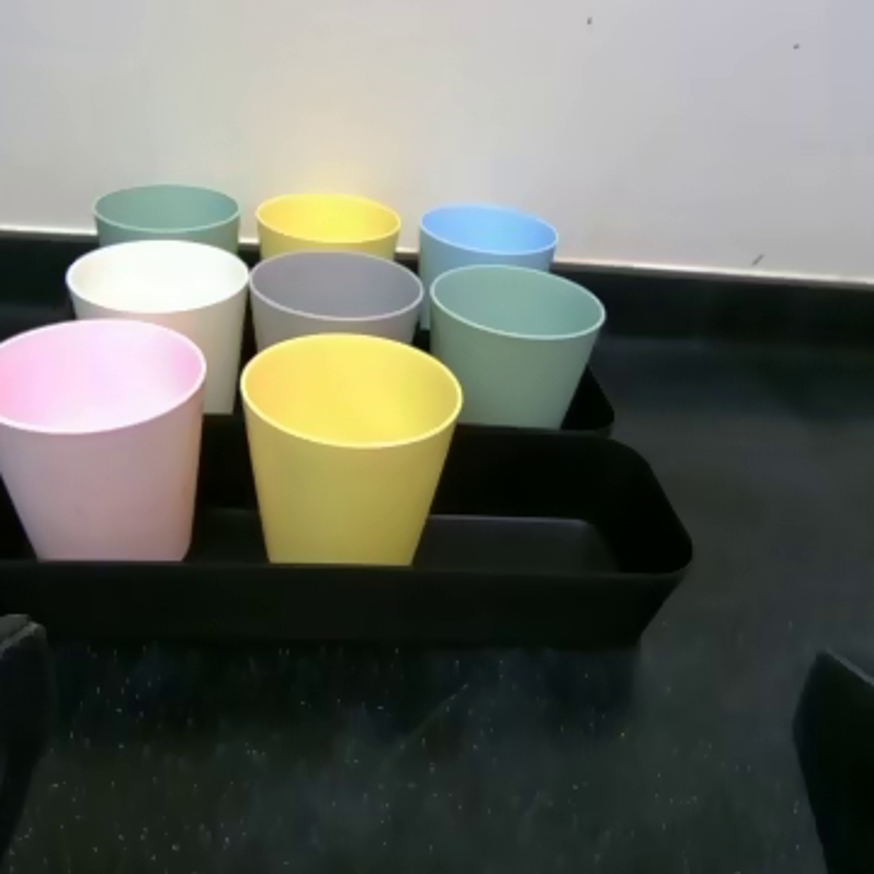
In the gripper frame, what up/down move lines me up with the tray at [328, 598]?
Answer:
The gripper should go 9.4cm down.
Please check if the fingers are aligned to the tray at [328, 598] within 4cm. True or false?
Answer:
false
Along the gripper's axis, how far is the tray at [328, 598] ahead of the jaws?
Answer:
Roughly 14.4cm ahead of the tips.
